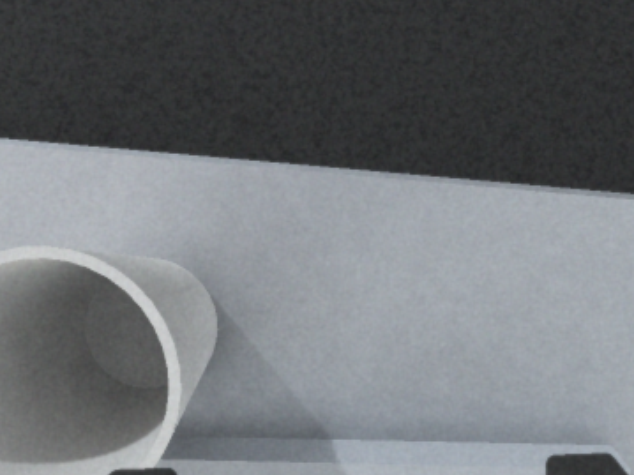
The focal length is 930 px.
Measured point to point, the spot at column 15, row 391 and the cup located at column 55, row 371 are 1 in apart.
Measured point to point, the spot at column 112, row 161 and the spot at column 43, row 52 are 40 in apart.
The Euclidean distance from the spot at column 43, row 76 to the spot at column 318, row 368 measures 41 in.
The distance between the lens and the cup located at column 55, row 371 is 12 in.
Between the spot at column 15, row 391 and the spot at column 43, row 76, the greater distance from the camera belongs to the spot at column 43, row 76.
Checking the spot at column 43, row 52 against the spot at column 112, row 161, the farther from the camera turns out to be the spot at column 43, row 52.
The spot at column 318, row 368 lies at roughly 13 in from the camera.
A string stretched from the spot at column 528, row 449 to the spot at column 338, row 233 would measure 4 in.
